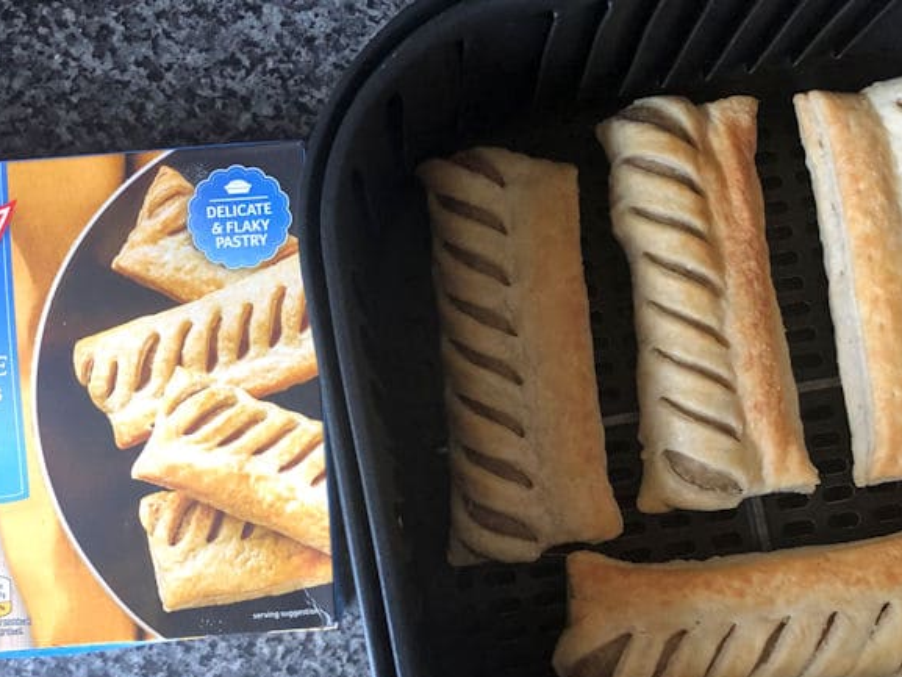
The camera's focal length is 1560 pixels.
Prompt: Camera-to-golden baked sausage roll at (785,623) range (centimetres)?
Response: 46.5 cm.

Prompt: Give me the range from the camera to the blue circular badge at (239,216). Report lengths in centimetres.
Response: 48.5 cm.

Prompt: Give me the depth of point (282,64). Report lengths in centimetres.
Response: 50.4 cm.

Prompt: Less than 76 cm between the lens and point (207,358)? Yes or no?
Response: Yes.

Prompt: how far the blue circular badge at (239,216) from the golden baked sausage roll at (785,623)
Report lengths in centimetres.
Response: 20.7 cm.

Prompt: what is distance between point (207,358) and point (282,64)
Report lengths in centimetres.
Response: 10.0 cm.

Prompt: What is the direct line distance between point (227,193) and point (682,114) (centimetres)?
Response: 14.4 cm.

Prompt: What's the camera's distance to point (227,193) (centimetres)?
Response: 48.5 cm.

